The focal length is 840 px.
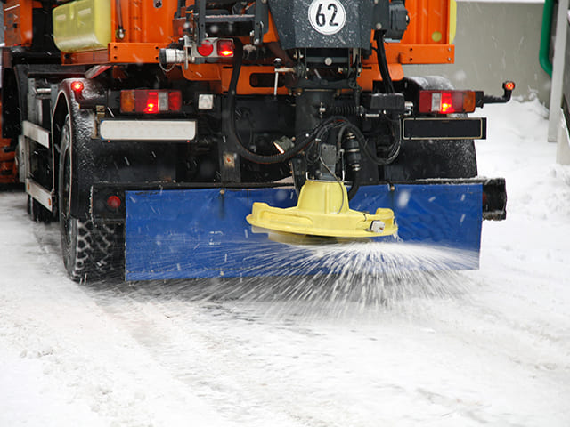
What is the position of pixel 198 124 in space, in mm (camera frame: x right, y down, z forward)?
(-528, -539, 5121)

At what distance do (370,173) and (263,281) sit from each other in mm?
1030

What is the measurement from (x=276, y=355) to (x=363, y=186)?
145 cm

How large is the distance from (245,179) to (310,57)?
124cm

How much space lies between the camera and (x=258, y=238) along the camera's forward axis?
16.3 feet

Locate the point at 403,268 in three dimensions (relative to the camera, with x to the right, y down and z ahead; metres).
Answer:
(0.73, 0.34, 5.21)

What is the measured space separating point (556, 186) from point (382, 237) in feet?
15.2

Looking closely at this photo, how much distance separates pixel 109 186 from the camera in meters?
4.82

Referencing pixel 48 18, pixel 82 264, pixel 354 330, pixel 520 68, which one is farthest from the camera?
pixel 520 68

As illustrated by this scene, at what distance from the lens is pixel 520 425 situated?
3148mm

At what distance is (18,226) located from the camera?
7.66 metres

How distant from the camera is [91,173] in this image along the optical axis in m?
5.00

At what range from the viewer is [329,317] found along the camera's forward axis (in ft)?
15.6

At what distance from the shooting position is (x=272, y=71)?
510 centimetres

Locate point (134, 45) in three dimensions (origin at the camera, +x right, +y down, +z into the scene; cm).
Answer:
(-90, -100, 502)

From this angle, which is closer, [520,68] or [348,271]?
[348,271]

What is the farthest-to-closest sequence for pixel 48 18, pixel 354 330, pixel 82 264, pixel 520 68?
pixel 520 68 > pixel 48 18 > pixel 82 264 > pixel 354 330

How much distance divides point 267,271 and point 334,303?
45 centimetres

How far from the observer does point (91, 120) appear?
16.7 feet

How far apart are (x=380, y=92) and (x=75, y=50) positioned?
2.14 m

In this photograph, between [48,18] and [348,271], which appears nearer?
[348,271]

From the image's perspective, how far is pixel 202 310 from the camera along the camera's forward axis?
485 cm

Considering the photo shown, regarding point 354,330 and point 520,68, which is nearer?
point 354,330
